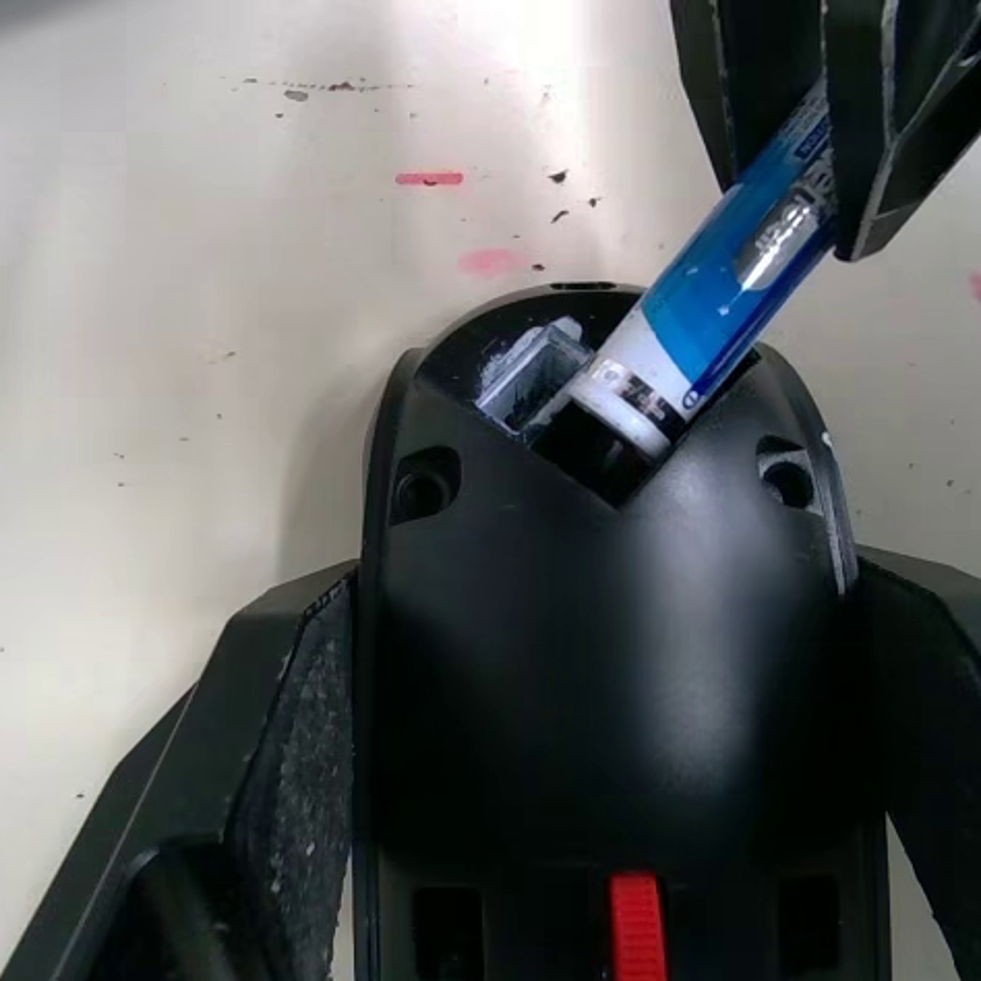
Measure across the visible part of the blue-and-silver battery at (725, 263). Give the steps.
Physical size ≈ 1.2 cm
Edge pixels: (694, 238), (777, 307)
Size in the image = √((777 − 694)² + (307 − 238)²) = 108 px
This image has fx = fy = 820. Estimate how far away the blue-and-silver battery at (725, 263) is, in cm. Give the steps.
Distance = focal length × physical size / size in the image = 820 × 1.2 / 108 = 9.1 cm
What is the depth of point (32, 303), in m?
0.123
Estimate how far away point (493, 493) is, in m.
0.089
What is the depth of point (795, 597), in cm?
8.9
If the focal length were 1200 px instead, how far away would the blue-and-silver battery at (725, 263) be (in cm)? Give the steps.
Distance = focal length × physical size / size in the image = 1200 × 1.2 / 108 = 13.3 cm
